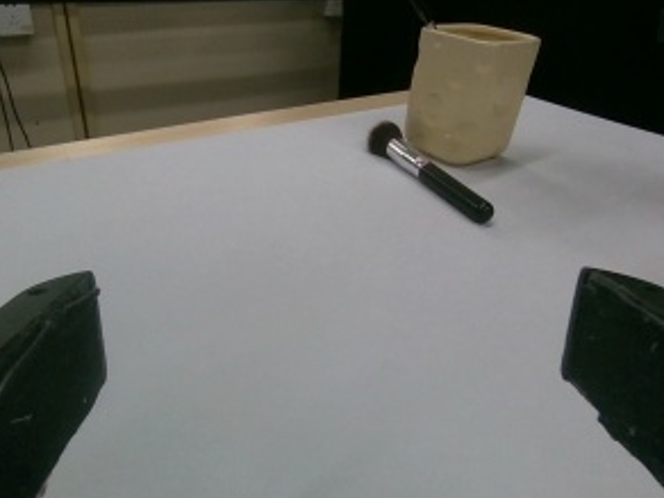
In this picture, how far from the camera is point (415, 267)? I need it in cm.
32.0
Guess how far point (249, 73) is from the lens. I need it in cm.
172.4
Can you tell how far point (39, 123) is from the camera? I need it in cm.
133.9
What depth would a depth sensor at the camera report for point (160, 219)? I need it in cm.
33.5
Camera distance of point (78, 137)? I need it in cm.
143.6
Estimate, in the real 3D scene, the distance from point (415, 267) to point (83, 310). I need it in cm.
25.8
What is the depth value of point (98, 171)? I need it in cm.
39.0
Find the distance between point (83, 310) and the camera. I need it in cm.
8.0
